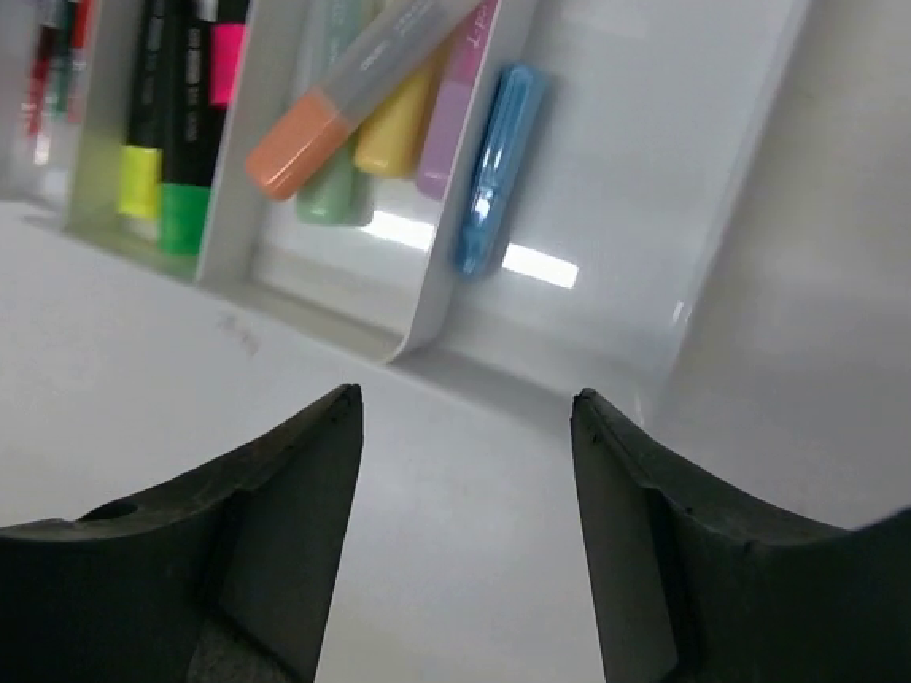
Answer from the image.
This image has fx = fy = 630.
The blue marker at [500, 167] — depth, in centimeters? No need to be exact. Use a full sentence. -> The depth of the blue marker at [500, 167] is 23 cm.
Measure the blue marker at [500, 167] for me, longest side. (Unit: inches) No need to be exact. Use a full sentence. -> The maximum extent of the blue marker at [500, 167] is roughly 3 in.
